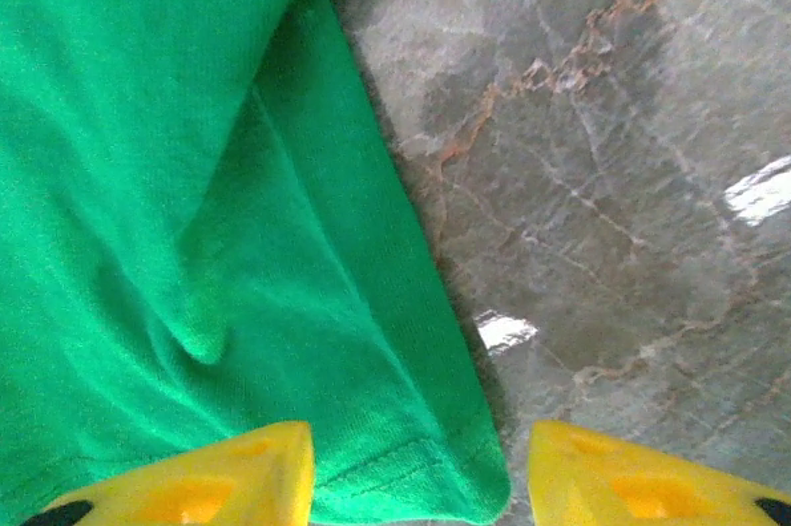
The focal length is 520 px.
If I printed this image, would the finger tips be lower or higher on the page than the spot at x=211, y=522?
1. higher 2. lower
1.
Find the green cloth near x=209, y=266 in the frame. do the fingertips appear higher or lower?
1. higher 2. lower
2.
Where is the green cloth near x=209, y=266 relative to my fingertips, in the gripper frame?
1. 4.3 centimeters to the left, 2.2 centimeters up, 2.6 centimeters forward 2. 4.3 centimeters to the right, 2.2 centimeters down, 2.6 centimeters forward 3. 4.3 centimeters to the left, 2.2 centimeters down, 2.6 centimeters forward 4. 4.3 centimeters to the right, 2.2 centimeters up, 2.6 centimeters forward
1.
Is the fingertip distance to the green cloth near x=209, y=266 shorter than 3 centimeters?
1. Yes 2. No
2.
